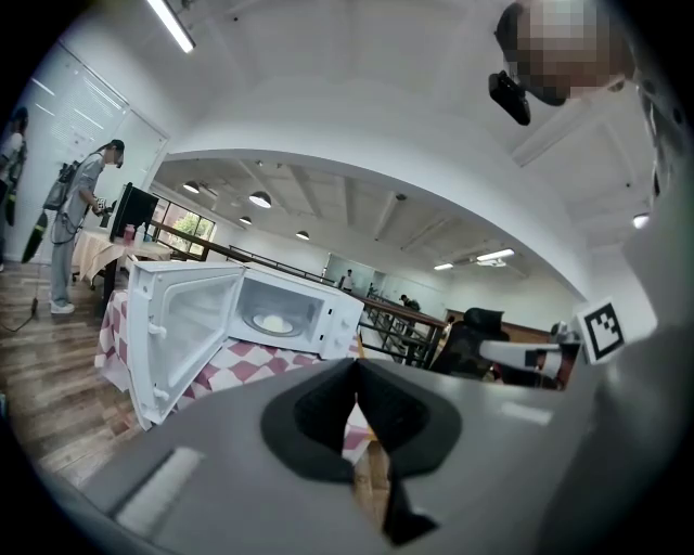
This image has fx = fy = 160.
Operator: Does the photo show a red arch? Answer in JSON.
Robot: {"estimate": false}
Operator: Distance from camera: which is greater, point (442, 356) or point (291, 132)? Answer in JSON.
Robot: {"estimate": "point (291, 132)"}
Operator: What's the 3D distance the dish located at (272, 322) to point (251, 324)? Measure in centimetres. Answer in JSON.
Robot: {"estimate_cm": 8.4}
